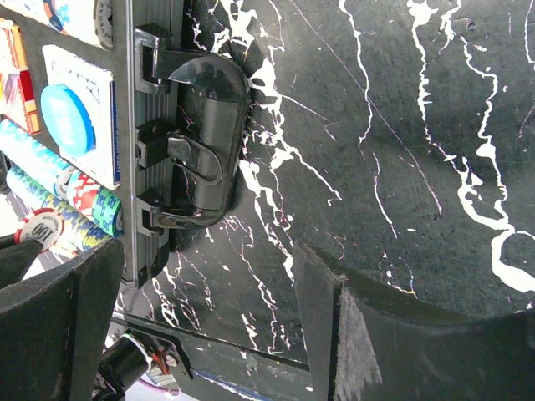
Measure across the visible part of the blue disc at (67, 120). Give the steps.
Actual size ≈ 4.8 cm
Edge pixels: (52, 85), (82, 154)
Size in pixels = √((82 − 52)² + (154 − 85)²) = 75 px
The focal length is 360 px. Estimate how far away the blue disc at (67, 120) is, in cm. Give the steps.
Depth = focal length × actual size / size in pixels = 360 × 4.8 / 75 = 23.0 cm
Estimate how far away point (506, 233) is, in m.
0.18
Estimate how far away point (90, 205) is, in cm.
29.6
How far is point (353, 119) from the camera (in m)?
0.20
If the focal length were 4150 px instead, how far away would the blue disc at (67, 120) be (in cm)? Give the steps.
Depth = focal length × actual size / size in pixels = 4150 × 4.8 / 75 = 265.6 cm
